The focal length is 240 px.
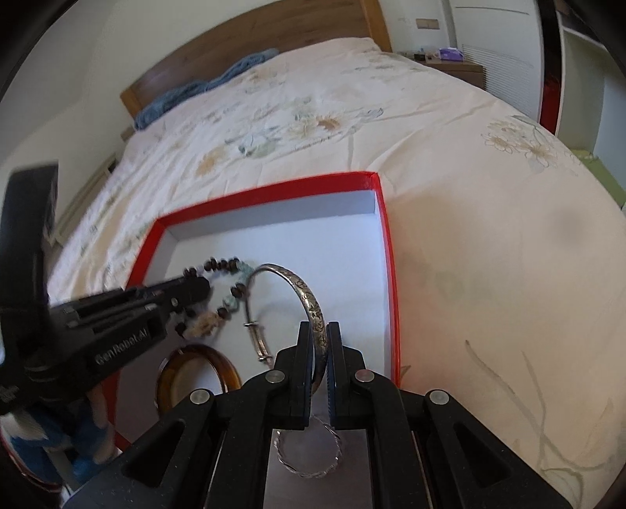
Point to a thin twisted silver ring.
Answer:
(308, 458)

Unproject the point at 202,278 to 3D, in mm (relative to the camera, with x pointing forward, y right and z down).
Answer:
(166, -87, 8)

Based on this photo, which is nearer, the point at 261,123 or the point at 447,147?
the point at 447,147

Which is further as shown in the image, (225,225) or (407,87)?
(407,87)

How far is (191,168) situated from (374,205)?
1.178ft

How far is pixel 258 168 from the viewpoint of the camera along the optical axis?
0.26 meters

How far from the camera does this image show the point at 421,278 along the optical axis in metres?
0.13

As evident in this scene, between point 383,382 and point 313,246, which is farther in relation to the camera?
point 313,246

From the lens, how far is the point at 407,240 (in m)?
0.14

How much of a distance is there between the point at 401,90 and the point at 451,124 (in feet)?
0.66

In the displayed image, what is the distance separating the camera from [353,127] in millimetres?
260

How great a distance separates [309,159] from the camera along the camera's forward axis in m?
0.23

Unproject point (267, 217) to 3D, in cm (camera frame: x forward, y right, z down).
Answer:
(18.8, -4.1, -3.9)

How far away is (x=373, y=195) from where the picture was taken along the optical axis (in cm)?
15.9

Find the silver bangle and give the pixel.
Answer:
[301, 297]

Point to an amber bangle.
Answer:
(219, 366)

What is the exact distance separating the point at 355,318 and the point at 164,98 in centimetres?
156.2

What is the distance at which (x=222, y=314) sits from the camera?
15.6cm

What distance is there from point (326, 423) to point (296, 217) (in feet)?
0.47

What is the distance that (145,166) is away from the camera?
0.57 m
